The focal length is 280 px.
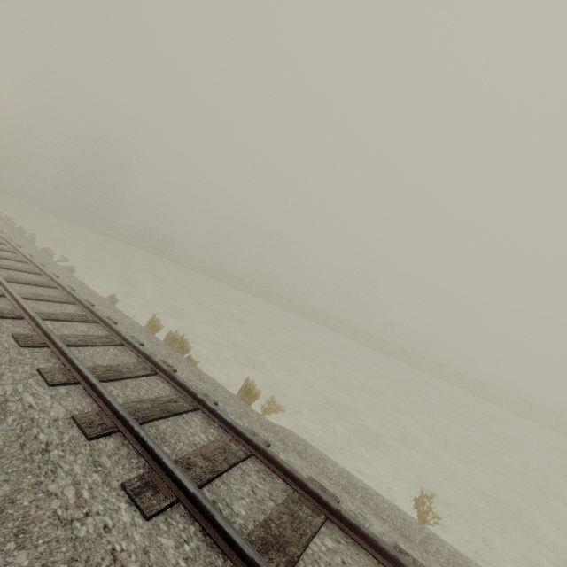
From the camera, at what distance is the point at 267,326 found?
2336 centimetres

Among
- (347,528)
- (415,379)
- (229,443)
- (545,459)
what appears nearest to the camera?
(347,528)

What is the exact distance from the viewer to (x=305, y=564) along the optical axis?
3230mm

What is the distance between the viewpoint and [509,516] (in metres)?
8.55

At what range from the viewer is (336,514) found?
3977 mm

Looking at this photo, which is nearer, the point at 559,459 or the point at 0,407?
the point at 0,407

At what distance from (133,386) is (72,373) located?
1.02 meters

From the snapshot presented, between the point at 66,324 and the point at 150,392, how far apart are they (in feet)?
10.6

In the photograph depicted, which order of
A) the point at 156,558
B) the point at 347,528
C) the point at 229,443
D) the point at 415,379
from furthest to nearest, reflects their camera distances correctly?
the point at 415,379 → the point at 229,443 → the point at 347,528 → the point at 156,558

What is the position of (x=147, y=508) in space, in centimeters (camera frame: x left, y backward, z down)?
(149, -311, 247)

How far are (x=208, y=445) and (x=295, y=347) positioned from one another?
15477 mm

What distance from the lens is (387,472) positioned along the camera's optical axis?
841 cm

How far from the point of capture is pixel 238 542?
294 cm

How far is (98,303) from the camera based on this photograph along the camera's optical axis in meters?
9.55

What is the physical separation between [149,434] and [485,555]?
26.5 ft

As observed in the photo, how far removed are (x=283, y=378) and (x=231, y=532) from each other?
10.0 meters

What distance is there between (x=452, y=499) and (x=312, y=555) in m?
7.45

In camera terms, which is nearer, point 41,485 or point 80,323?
point 41,485

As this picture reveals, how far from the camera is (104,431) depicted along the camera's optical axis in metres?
3.96

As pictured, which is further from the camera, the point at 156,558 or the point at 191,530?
the point at 191,530
